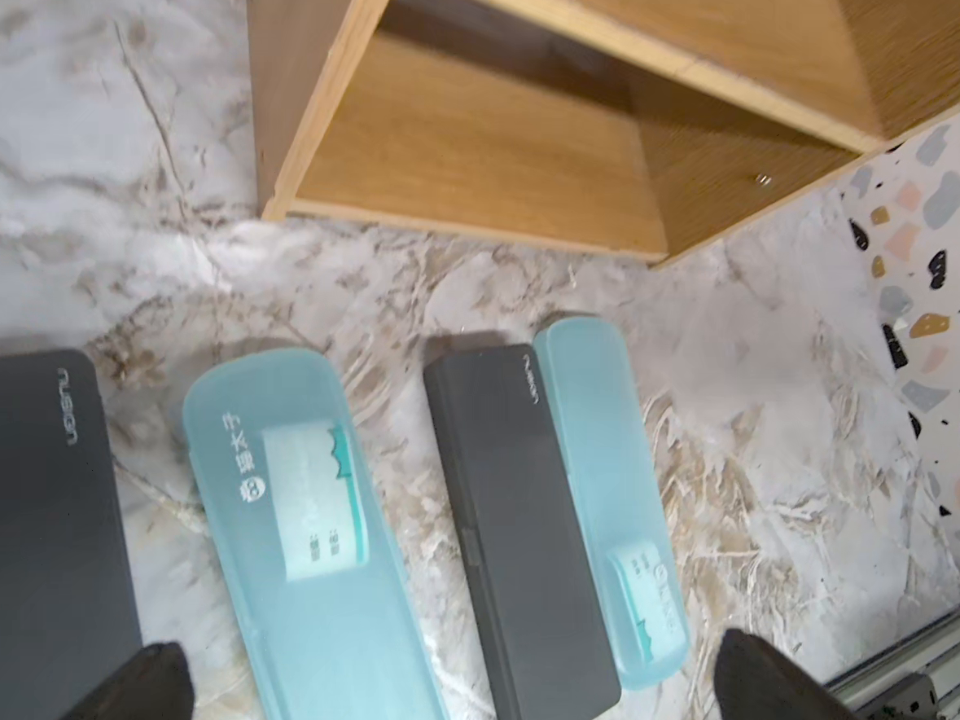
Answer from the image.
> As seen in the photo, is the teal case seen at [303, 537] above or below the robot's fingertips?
The teal case seen at [303, 537] appears above the robot's fingertips in the photo.
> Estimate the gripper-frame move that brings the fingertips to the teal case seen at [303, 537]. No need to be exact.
In the end effector's own frame, reaching the teal case seen at [303, 537] takes a move of 7 cm to the left, 9 cm down and 12 cm forward.
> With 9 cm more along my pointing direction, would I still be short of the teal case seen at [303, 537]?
yes
